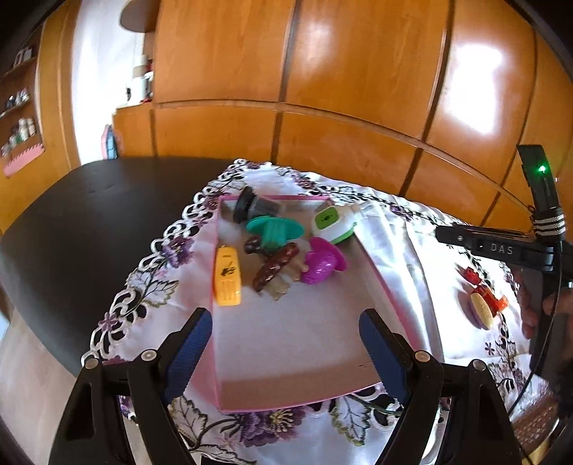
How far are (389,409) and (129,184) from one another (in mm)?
625

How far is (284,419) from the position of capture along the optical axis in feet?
0.49

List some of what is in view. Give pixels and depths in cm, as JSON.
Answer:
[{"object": "white-green plug", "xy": [332, 222], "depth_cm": 28.9}, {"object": "pink tray", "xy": [387, 306], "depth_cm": 22.8}]

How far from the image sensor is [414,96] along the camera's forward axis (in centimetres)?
37.8

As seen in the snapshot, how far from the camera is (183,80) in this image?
0.41 m

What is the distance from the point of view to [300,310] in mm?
235

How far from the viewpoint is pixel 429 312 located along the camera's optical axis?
0.25 m

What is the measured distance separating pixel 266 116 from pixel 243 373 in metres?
0.55

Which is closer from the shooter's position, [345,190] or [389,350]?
[389,350]

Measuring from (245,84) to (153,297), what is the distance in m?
0.51

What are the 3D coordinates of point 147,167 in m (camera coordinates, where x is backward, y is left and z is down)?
(-0.491, 0.380, -0.229)

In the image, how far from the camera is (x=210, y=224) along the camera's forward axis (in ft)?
1.08

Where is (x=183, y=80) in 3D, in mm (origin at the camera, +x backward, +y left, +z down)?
(-415, 274, -459)

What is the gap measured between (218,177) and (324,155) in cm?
28.1

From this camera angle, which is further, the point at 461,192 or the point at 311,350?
the point at 461,192

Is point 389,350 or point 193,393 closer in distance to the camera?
point 389,350

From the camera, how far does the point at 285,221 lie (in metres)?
0.29

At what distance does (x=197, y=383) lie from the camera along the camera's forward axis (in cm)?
16.1
